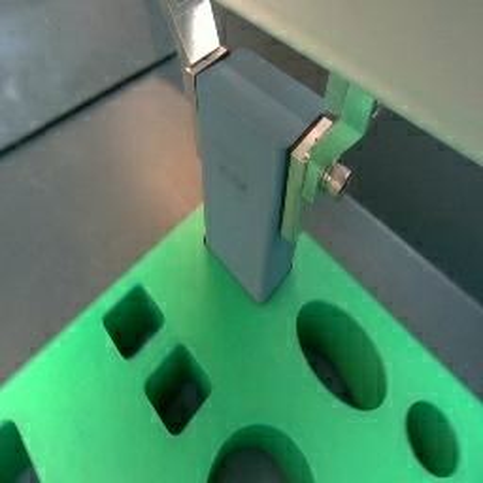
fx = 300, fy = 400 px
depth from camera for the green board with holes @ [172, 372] about 17.1 cm
